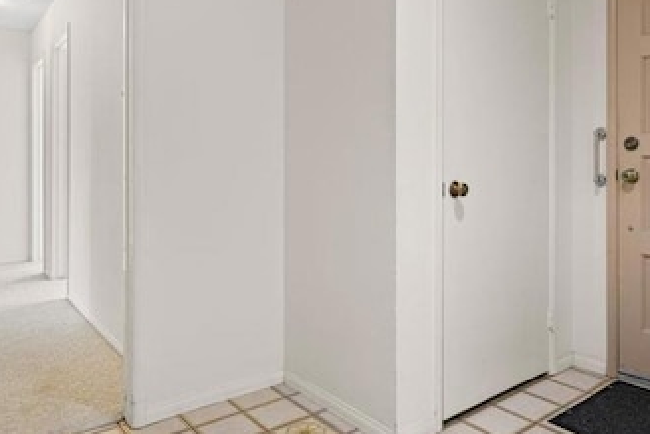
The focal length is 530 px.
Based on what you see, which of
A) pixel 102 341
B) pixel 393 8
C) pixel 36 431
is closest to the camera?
pixel 393 8

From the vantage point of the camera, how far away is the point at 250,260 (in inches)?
103

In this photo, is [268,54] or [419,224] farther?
[268,54]

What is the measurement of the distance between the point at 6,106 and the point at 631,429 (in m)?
6.46

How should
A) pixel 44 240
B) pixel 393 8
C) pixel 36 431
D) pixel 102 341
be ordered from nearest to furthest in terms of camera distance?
pixel 393 8 < pixel 36 431 < pixel 102 341 < pixel 44 240

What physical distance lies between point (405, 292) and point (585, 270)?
1273 mm

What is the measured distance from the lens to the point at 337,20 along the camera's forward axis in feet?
7.37

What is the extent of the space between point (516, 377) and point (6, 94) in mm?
5969

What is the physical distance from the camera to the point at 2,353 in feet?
10.6

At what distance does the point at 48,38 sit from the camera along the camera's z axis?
5.03 m

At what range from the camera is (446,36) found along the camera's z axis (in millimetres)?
2129

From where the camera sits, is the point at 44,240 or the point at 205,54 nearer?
the point at 205,54

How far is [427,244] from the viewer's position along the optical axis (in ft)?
7.01

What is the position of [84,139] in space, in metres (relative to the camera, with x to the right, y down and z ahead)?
(-1.65, -0.56, 3.82)

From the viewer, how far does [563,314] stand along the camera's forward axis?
279 cm

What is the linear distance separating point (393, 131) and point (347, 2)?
2.08 feet

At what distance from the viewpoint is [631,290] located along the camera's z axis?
8.37ft

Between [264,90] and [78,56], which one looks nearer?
[264,90]

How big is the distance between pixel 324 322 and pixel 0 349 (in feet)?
6.72

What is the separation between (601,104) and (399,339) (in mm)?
1649

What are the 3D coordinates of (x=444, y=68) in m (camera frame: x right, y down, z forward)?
(0.51, -0.63, 2.13)

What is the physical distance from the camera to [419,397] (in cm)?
213

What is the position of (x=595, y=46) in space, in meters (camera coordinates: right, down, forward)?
(1.43, -0.90, 2.59)
